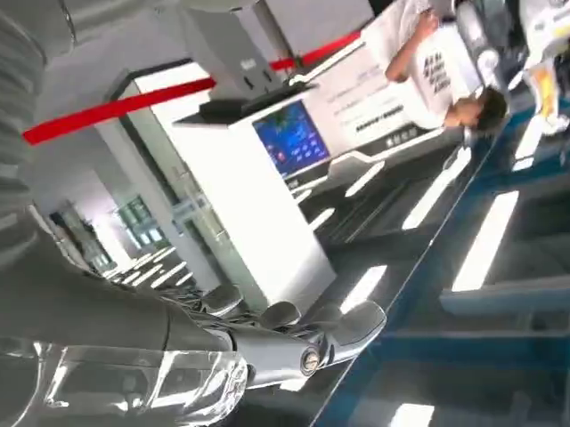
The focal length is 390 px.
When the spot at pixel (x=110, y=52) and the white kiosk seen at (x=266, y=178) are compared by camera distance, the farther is the white kiosk seen at (x=266, y=178).
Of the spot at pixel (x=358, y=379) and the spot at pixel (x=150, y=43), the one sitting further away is the spot at pixel (x=150, y=43).
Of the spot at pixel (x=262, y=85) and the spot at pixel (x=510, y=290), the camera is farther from the spot at pixel (x=510, y=290).
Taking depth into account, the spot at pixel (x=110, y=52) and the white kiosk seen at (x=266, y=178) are 1.6 metres apart.
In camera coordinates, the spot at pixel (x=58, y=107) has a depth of 2.9 metres.
